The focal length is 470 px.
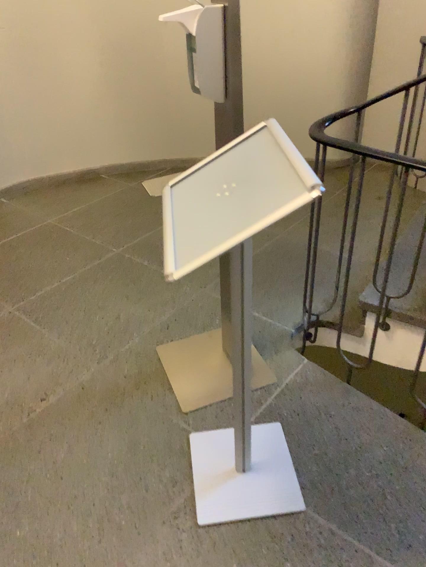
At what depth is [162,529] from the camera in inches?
55.0

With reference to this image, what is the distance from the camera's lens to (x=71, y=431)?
170 cm

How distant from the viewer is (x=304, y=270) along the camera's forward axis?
1.79m

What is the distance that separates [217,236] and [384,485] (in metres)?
1.09

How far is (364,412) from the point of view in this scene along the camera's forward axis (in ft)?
5.64

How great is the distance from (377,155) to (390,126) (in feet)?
5.70

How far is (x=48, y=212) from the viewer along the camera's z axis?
128 inches

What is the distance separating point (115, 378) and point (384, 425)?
1.04m

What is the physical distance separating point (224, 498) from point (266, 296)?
1.07 m

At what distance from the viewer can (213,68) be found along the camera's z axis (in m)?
1.30

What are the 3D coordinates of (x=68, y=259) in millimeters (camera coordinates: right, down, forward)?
(-827, -105, 2717)

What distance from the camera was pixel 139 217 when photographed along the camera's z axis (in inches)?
123

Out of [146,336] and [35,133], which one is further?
[35,133]

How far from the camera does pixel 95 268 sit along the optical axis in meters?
2.62

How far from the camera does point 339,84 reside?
11.1 ft

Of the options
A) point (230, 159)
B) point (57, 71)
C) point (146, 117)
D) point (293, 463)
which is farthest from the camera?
point (146, 117)

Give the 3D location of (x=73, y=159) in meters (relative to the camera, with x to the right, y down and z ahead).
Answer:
(-1.08, -0.92, 3.66)

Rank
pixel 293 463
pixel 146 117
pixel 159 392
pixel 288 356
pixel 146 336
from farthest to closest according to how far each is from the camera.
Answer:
pixel 146 117
pixel 146 336
pixel 288 356
pixel 159 392
pixel 293 463

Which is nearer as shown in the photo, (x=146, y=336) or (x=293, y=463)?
(x=293, y=463)

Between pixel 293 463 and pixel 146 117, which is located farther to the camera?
pixel 146 117

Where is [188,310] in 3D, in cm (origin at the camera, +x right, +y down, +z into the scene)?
(-11, 16, 227)

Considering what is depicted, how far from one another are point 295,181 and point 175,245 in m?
0.26

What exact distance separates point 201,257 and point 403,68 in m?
3.10
